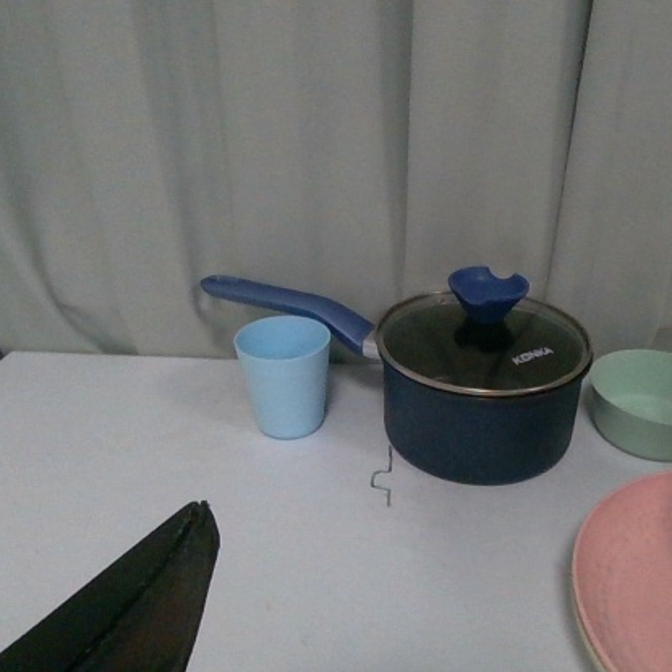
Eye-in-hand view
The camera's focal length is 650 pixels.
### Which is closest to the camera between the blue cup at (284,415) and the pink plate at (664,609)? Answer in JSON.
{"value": "pink plate"}

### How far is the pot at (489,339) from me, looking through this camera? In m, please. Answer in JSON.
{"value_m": 0.504}

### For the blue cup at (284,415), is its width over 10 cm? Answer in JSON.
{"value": false}

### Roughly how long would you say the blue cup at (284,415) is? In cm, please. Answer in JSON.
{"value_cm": 10.2}

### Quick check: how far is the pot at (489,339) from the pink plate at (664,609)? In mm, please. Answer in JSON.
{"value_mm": 224}

